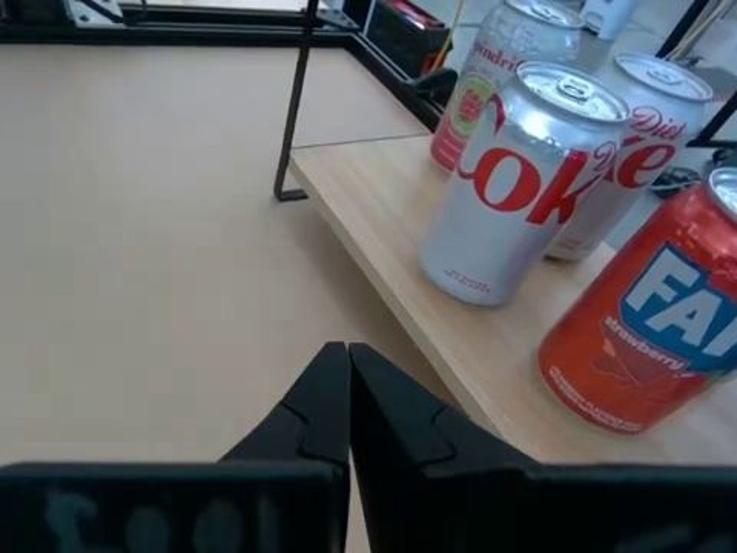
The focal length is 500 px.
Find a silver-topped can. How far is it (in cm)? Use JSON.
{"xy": [545, 139], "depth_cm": 22.0}
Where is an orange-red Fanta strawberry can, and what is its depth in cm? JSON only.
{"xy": [674, 320], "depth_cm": 19.3}
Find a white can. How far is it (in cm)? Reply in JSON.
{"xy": [665, 94], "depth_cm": 26.1}
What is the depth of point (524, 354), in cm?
27.7
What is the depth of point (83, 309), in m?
0.299
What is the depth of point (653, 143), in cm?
27.1
